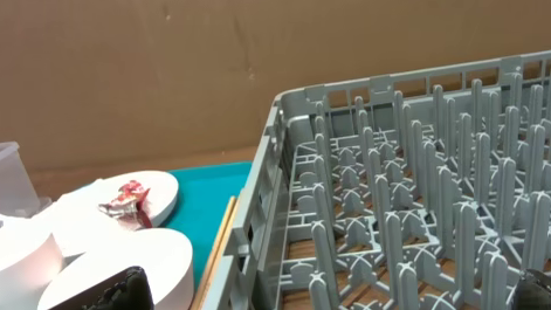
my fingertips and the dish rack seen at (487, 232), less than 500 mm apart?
Yes
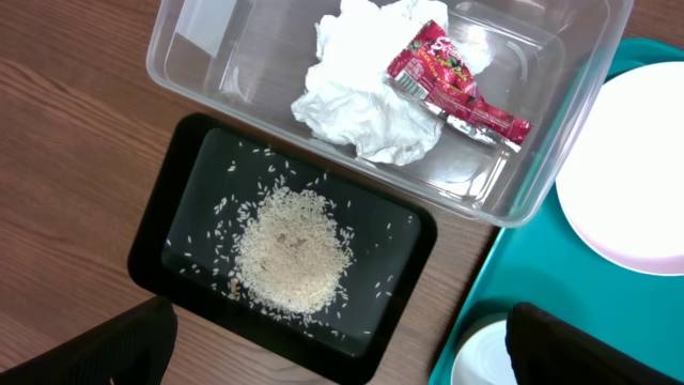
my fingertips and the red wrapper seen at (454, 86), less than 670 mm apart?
Yes
